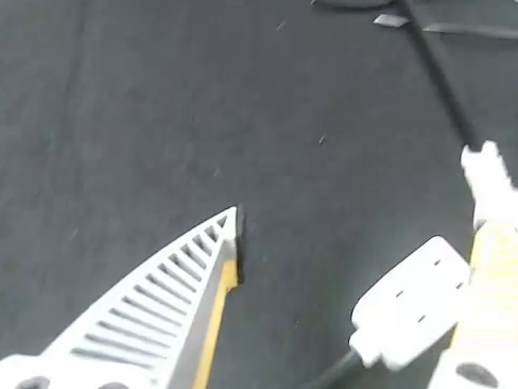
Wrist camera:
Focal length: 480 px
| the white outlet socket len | 63mm |
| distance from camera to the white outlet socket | 207mm |
